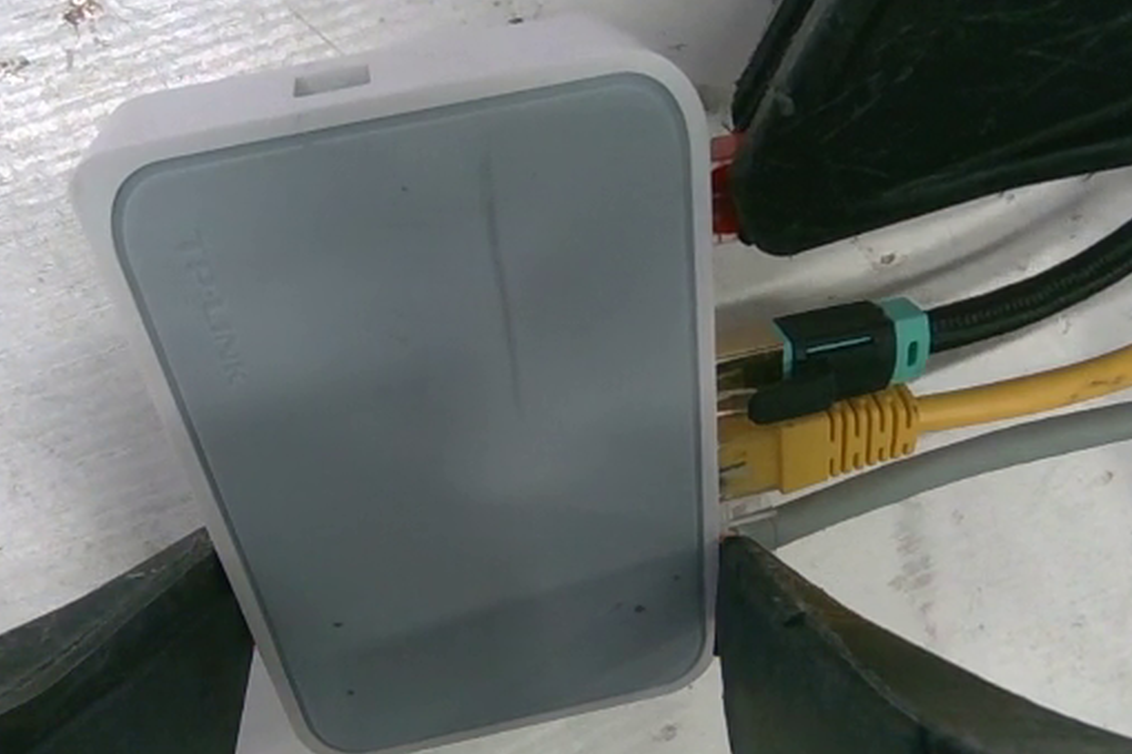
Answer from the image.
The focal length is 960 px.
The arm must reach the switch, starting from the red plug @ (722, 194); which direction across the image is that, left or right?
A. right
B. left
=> B
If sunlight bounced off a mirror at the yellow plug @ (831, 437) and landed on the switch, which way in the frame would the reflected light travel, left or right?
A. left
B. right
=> A
